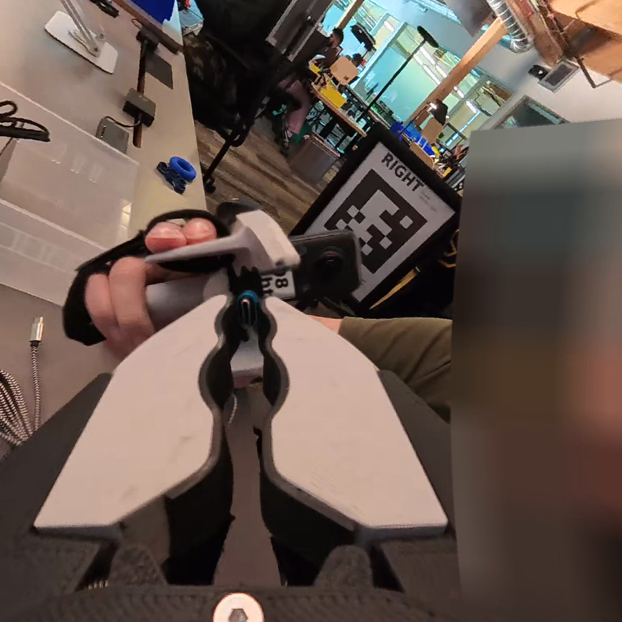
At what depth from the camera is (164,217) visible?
0.237 m

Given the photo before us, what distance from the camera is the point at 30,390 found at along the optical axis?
0.333 meters

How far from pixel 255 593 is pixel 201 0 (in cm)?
233.3

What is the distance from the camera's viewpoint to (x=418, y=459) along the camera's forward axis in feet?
0.252

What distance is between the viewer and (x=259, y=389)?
25.30 inches

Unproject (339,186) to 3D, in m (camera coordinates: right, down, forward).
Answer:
(0.048, -0.259, 0.895)

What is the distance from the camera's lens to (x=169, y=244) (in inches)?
7.92

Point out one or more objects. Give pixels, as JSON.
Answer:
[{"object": "clear plastic bin", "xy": [55, 177]}, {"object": "blue ring", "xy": [182, 167]}]

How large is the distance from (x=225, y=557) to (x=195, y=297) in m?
0.270

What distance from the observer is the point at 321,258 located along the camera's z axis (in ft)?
0.965

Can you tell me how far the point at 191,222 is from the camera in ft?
0.743

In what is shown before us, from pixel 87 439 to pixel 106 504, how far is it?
15mm

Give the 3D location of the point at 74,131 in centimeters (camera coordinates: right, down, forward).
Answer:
(-29.0, -21.8, 47.8)

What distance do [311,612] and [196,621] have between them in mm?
14

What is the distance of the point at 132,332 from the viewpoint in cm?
22.5
